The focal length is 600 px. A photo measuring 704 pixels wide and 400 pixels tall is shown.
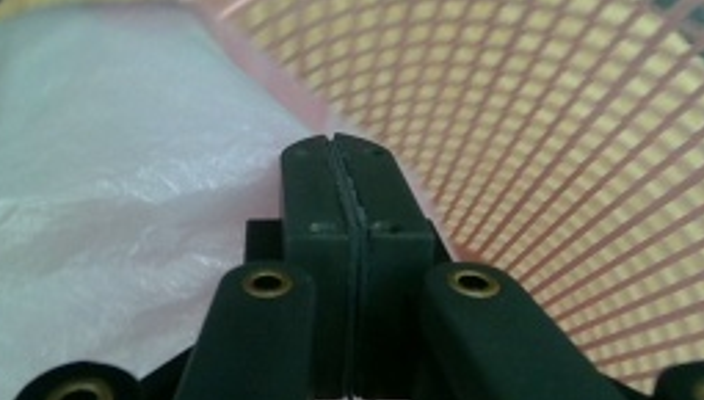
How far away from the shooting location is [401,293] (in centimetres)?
8.0

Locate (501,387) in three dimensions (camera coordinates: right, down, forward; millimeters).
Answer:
(13, 17, 57)

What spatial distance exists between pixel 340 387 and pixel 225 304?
26 mm

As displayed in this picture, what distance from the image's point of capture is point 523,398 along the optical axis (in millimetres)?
56

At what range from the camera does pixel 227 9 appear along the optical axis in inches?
7.50

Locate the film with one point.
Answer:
(37, 222)

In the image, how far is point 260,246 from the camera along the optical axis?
0.087 m

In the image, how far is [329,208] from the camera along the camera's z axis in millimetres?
83

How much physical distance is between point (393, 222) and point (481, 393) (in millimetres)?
28

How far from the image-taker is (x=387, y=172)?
0.096m

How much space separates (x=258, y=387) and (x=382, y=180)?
0.045 metres

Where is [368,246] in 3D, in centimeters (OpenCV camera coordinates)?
(0.2, 0.6, 7.8)

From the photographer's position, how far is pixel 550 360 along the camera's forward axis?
61 mm

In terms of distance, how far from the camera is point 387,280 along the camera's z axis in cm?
7.9
